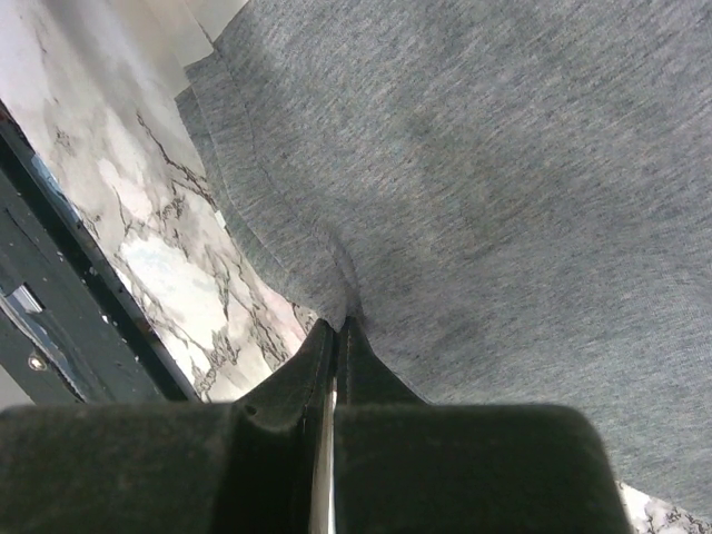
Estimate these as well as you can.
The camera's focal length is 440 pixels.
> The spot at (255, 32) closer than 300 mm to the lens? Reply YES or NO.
YES
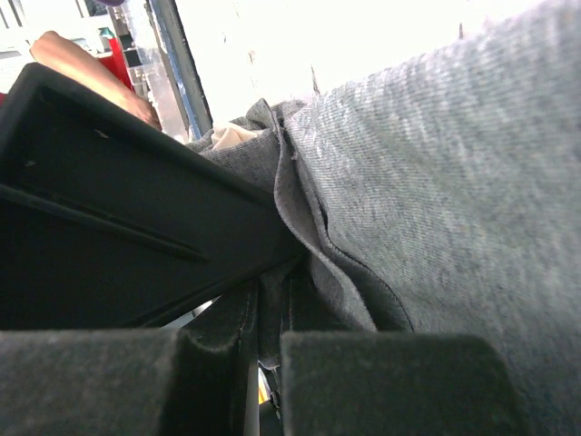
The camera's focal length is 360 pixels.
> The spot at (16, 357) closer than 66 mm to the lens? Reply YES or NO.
YES
